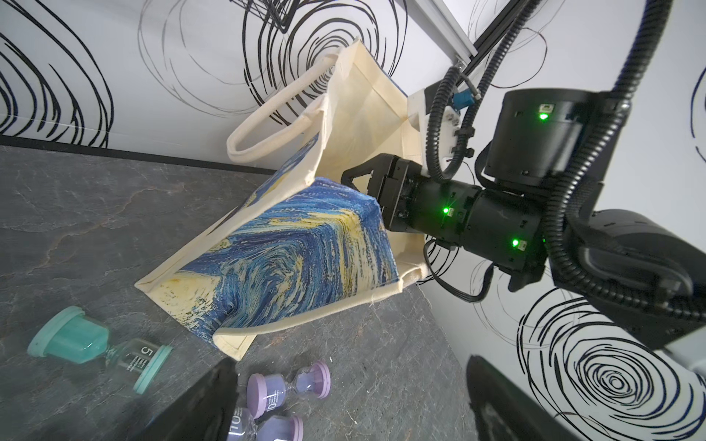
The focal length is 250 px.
Operator: Does the hand's line of travel pass the bag at (x=306, y=248) at a distance of 3 centimeters or less? Answer yes or no.
Robot: No
Operator: Along the direction of approach, how far does the bag at (x=306, y=248) lie ahead of the tips?
Robot: 14.6 centimeters
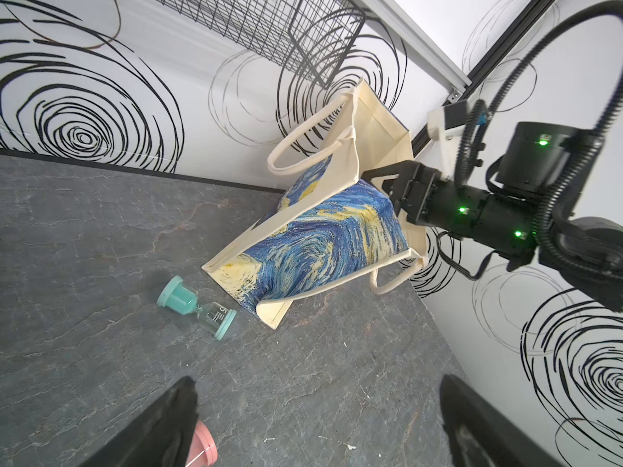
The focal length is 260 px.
Operator: Along the direction of approach, how far does the teal hourglass at (x=191, y=306) lie ahead of the tips?
Robot: 22.8 centimeters
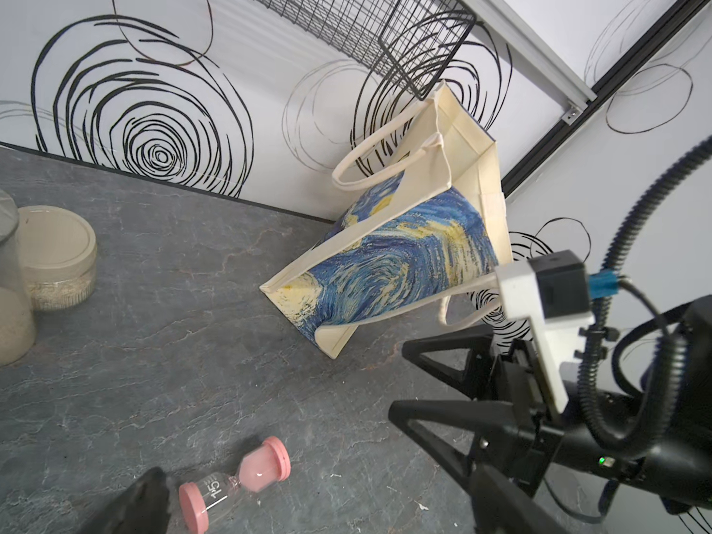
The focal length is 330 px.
Operator: Along the direction of approach, how far does the canvas bag at (x=400, y=251) lie ahead of the tips?
Robot: 33.2 centimeters
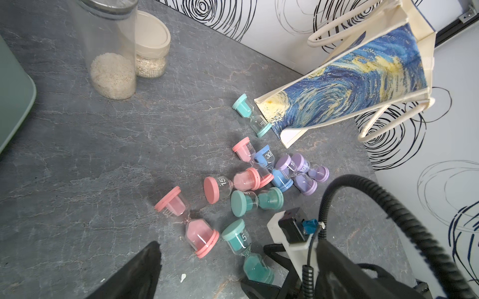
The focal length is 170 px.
Operator: Along the direction of approach, how far does the purple hourglass at (x=296, y=174) lie ahead of the tips?
Robot: 28.4 centimeters
